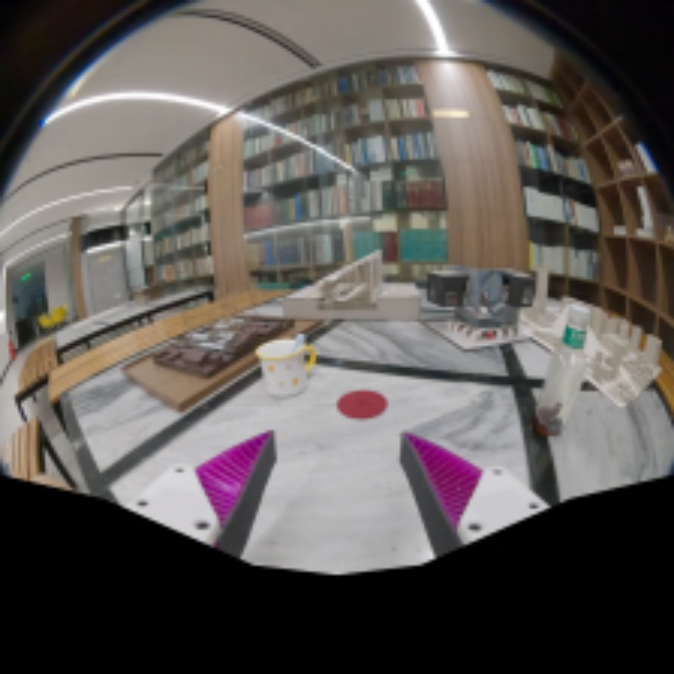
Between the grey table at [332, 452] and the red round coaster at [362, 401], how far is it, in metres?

0.14 m

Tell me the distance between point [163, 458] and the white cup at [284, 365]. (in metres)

0.28 m

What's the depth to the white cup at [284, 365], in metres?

0.48 m

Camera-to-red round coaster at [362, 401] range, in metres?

0.47 m

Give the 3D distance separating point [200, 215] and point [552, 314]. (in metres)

4.13 m

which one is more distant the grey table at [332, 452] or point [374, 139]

point [374, 139]

